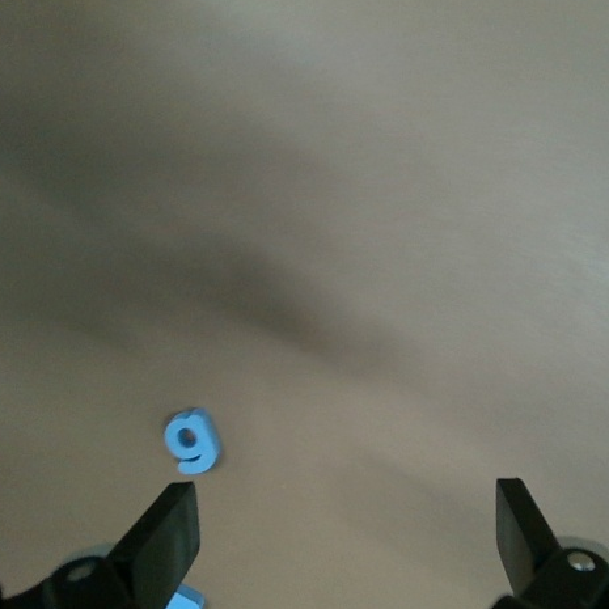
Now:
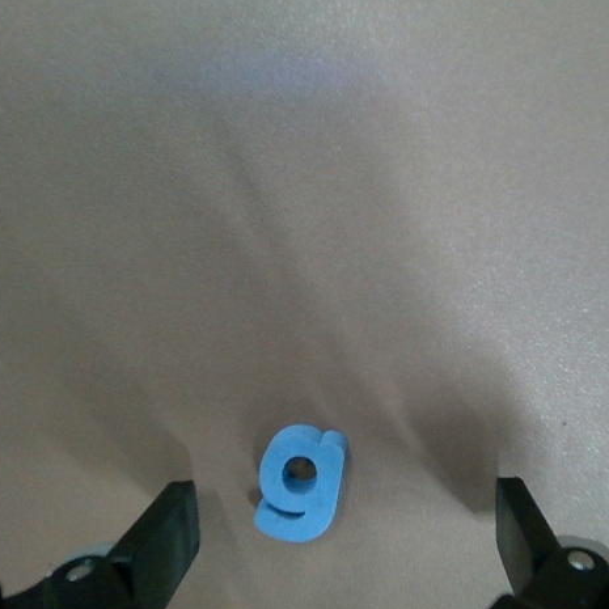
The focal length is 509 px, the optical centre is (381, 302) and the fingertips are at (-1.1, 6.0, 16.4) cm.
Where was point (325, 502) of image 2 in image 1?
[206, 445]
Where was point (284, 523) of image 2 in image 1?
[192, 464]
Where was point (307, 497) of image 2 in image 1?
[196, 447]
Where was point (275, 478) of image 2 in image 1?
[176, 444]
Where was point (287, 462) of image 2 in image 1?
[178, 434]
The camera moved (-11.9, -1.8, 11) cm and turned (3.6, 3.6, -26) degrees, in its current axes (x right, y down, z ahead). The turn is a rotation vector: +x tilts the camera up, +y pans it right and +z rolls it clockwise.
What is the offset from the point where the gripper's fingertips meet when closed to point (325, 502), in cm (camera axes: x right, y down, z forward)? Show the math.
Same point in image 1: (206, 445)
Lens distortion: small
With the camera's turn undone = (206, 445) rotated by (-3.6, -3.6, 26) degrees = (113, 380)
Parallax in x = 113 - 325 = -212 px
Pixels from centre = 113 - 381 = -268 px
Depth = (focal length · move right - pixels from centre · move ahead) / parallax = (509 · (-11.9) - (-268) · 11) / (-212) = (-6057.1 - (-2948)) / (-212) = -3109.1 / (-212) = 14.7 cm
Right of the camera = (x - centre x) · depth / focal length = (325 - 381) · 14.7 / 509 = -1.6 cm
Down from the camera = (y - centre y) · depth / focal length = (502 - 302) · 14.7 / 509 = 5.8 cm
From the fingertips = (right, down, depth) - fingertips = (-1.6, 5.8, 14.7) - (-1.1, 6.0, 16.4) = (-0.5, -0.2, -1.7) cm
Is that point where the fingertips would close? yes
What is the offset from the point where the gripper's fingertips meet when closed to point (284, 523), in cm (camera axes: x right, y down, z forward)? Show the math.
Same point in image 1: (192, 464)
Lens distortion: small
With the camera's turn undone = (192, 464) rotated by (-3.6, -3.6, 26) degrees = (90, 392)
Parallax in x = 90 - 284 = -194 px
Pixels from centre = 90 - 381 = -291 px
Depth = (focal length · move right - pixels from centre · move ahead) / parallax = (509 · (-11.9) - (-291) · 11) / (-194) = (-6057.1 - (-3201)) / (-194) = -2856.1 / (-194) = 14.7 cm
Right of the camera = (x - centre x) · depth / focal length = (284 - 381) · 14.7 / 509 = -2.8 cm
Down from the camera = (y - centre y) · depth / focal length = (523 - 302) · 14.7 / 509 = 6.4 cm
From the fingertips = (right, down, depth) - fingertips = (-2.8, 6.4, 14.7) - (-1.1, 6.0, 16.4) = (-1.7, 0.4, -1.7) cm
Is that point where the fingertips would close? yes
